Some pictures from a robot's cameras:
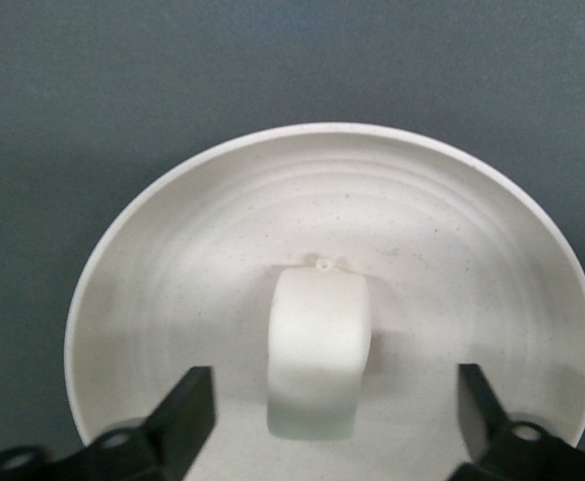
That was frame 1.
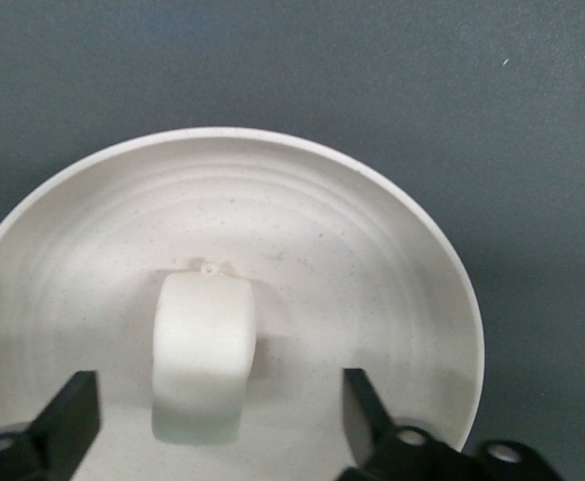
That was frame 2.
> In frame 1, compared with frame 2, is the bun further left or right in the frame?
right
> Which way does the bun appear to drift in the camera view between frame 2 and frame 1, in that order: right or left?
right
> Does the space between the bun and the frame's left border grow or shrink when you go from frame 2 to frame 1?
grow
